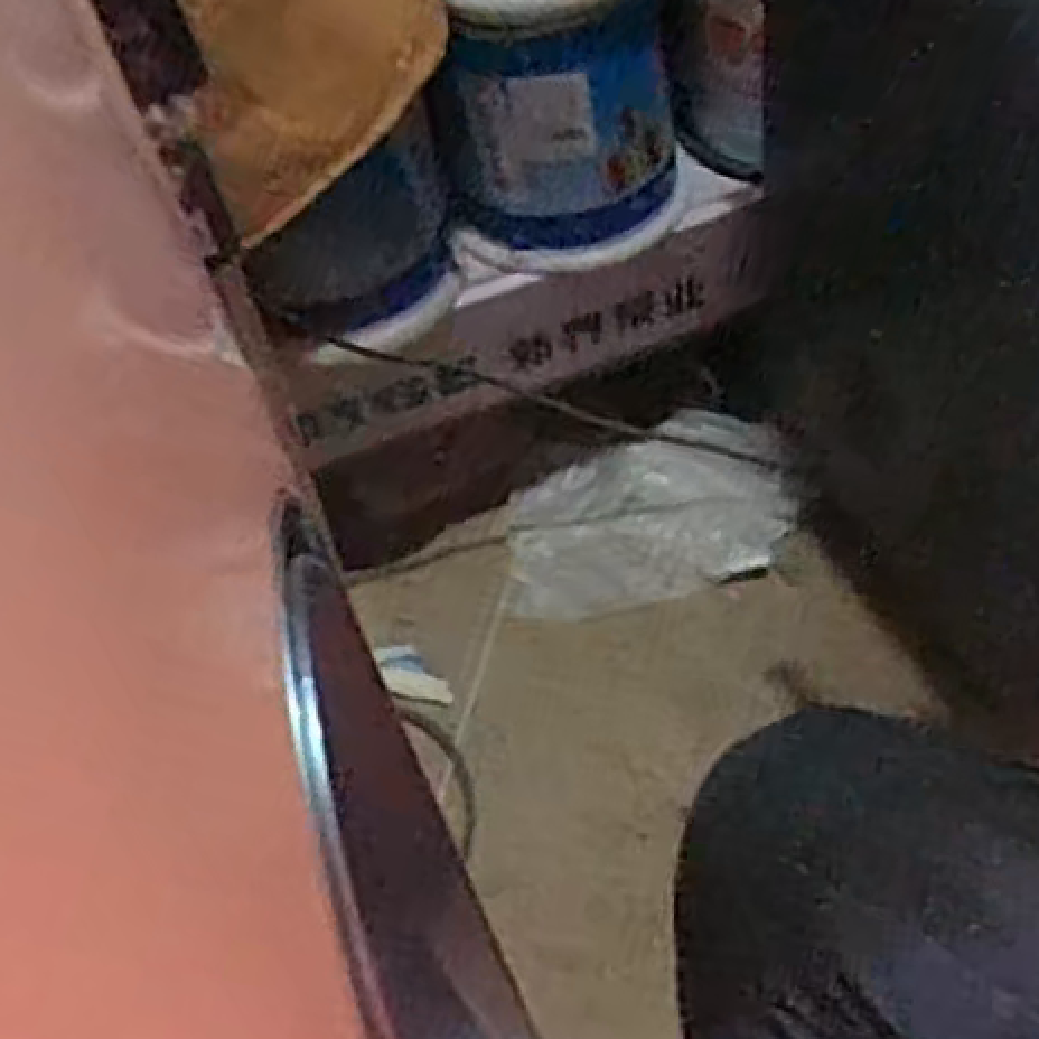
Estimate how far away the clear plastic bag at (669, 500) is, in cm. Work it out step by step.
Edge pixels: (508, 600), (792, 495)
True size ≈ 29.5 cm
Apparent size = √((792 − 508)² + (600 − 495)²) = 303 px
Focal length ≈ 1360 px
Distance = focal length × true size / apparent size = 1360 × 29.5 / 303 = 132.4 cm
